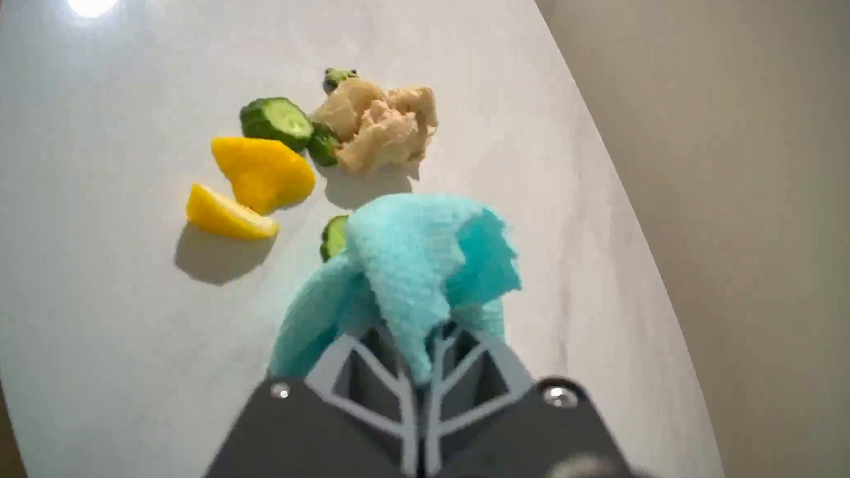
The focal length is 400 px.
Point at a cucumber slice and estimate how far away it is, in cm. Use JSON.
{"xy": [274, 117], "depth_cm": 15.3}
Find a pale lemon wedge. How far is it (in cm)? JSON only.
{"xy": [213, 213], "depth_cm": 11.7}
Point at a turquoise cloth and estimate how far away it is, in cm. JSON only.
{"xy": [426, 260], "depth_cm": 8.7}
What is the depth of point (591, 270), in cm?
40.5
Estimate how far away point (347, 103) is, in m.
0.174
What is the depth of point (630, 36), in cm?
86.1
